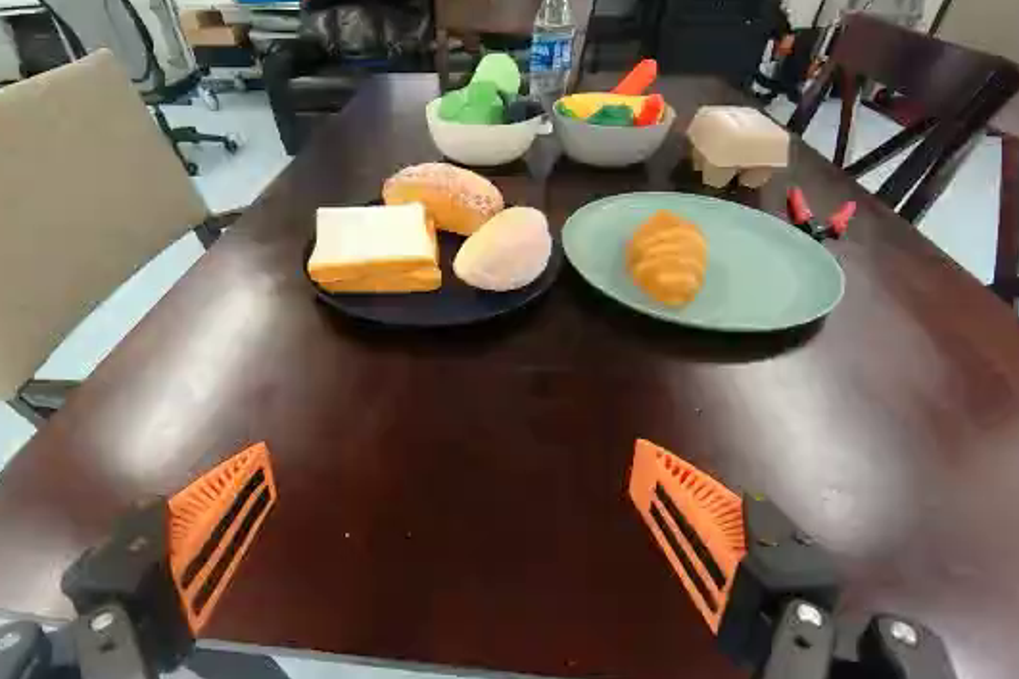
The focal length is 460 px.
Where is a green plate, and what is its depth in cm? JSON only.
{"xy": [797, 288], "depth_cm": 41.9}
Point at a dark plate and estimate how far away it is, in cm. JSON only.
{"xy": [430, 307], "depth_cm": 39.7}
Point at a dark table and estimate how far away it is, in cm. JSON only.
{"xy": [453, 394], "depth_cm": 33.5}
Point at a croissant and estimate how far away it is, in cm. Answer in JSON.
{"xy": [664, 261], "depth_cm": 40.4}
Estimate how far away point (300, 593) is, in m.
0.23
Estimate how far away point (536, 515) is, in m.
0.27
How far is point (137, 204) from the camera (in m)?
0.67
